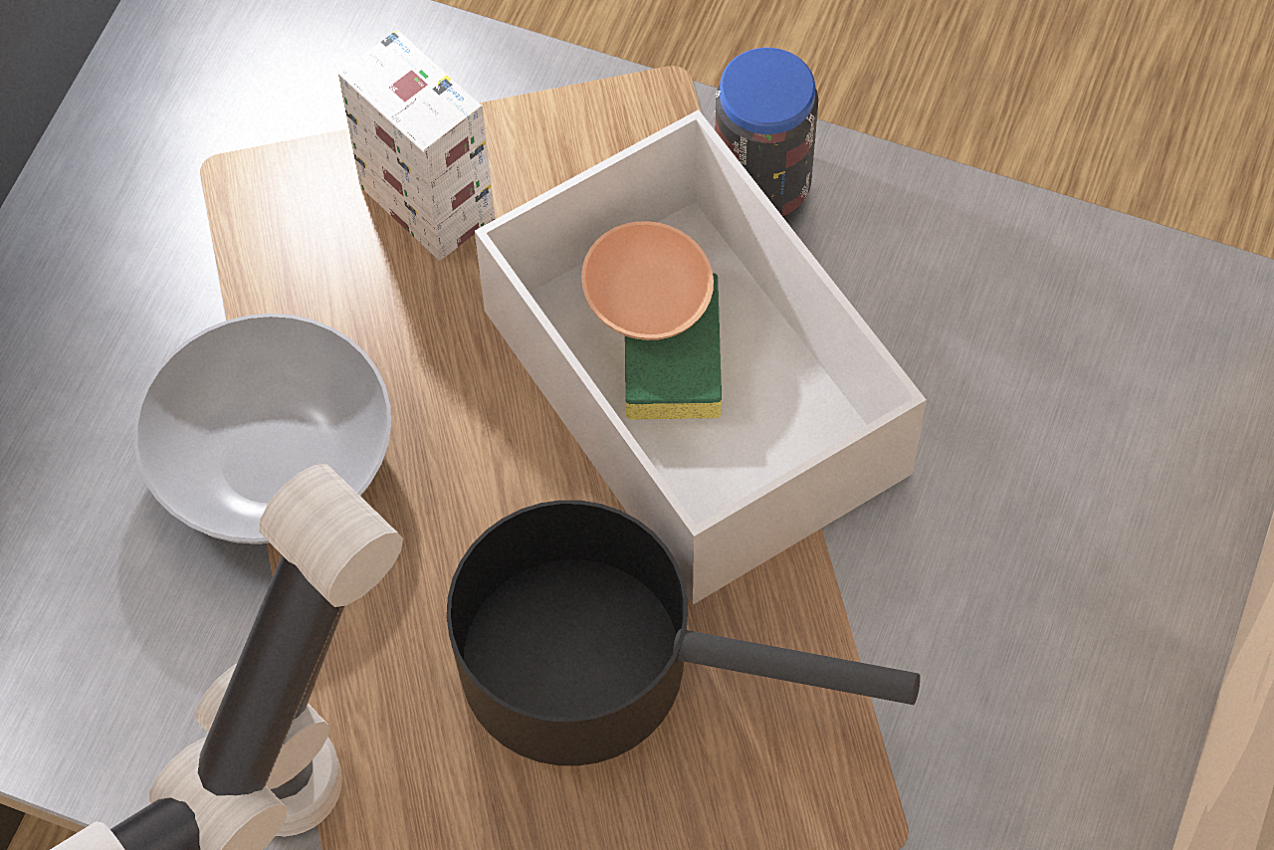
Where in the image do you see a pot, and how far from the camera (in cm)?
[598,636], 192.2 cm

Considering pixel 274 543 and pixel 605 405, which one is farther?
pixel 605 405

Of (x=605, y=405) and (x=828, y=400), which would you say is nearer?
(x=605, y=405)

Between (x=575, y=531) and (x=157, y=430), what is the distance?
13.07 inches

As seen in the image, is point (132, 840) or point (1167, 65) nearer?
point (132, 840)

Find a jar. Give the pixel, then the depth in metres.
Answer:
(770, 121), 1.972 metres

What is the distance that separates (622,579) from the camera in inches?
76.48

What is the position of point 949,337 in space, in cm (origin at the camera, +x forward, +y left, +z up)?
(204.1, -24.4, 6.8)

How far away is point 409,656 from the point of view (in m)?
1.920

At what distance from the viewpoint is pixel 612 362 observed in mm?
2029

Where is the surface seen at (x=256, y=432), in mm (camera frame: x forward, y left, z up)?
(2003, 293, -6)

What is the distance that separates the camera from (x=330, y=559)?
160.9 cm

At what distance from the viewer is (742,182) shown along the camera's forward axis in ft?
6.474

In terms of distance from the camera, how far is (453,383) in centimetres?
202.6

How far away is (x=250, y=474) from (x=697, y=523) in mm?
343

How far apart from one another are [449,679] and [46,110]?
603 mm

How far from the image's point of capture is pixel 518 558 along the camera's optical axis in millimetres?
1926

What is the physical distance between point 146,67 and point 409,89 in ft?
1.042

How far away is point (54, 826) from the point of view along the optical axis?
2.594 metres
